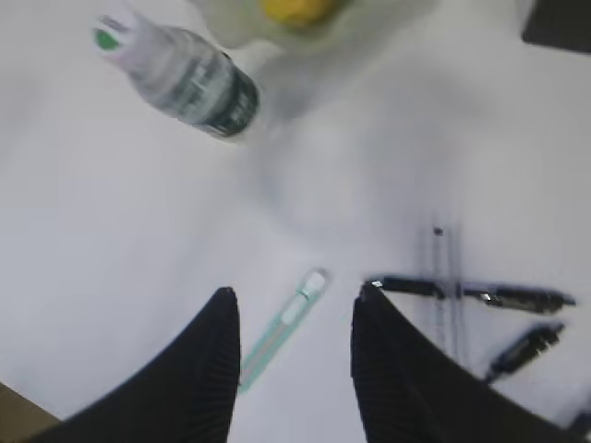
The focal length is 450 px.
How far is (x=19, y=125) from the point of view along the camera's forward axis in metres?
0.496

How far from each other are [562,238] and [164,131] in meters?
0.351

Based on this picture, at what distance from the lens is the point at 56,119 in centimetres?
48.1

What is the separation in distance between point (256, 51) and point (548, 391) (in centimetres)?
36.1

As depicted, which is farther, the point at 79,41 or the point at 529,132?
the point at 79,41

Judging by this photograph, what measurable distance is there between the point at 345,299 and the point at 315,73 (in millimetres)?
197

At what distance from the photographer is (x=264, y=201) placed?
15.83 inches

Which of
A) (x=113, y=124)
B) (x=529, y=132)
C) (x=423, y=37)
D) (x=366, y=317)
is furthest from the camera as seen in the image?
(x=113, y=124)

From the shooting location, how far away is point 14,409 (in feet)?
1.501

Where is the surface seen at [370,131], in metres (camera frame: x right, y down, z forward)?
(0.062, -0.061, 0.380)

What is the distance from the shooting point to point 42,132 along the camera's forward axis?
48.5cm

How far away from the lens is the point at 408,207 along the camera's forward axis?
365mm

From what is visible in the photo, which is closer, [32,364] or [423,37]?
[423,37]

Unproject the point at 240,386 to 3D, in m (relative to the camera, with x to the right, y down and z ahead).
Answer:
(-0.048, 0.156, 0.389)

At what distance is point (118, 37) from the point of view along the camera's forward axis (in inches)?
9.63

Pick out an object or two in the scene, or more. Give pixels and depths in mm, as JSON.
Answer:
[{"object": "knife", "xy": [276, 341], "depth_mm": 387}, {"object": "ruler", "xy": [443, 277], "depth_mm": 351}]

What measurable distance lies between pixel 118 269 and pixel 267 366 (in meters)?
0.174

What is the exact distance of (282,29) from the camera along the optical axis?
383 mm
